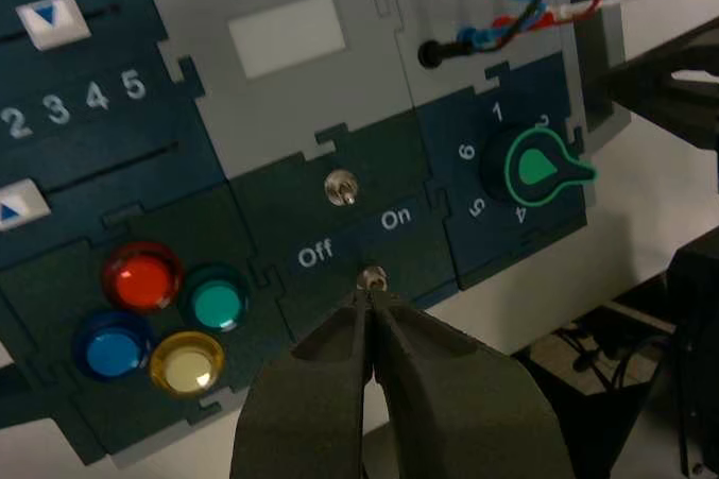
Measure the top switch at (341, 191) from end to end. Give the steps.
Actual size ≈ 1.8 cm
Opposite edges: (341, 169), (341, 205)
Size in the image = 205 - 169 = 36 px
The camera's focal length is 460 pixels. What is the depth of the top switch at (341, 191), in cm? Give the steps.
Distance = focal length * actual size / size in the image = 460 * 1.8 / 36 = 23.0 cm
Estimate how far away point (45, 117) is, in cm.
17.7
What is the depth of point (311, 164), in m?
0.220
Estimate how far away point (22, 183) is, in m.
0.175
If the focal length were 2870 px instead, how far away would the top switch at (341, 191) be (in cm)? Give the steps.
Distance = focal length * actual size / size in the image = 2870 * 1.8 / 36 = 143.5 cm
